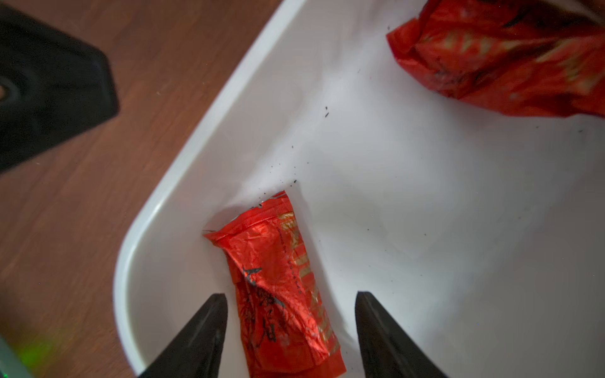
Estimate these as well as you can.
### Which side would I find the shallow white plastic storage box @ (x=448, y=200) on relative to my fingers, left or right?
right

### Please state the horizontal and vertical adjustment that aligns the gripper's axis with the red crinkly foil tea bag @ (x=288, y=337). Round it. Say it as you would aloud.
zero centimetres to the left, three centimetres down

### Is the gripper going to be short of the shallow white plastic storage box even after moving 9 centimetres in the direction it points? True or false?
false

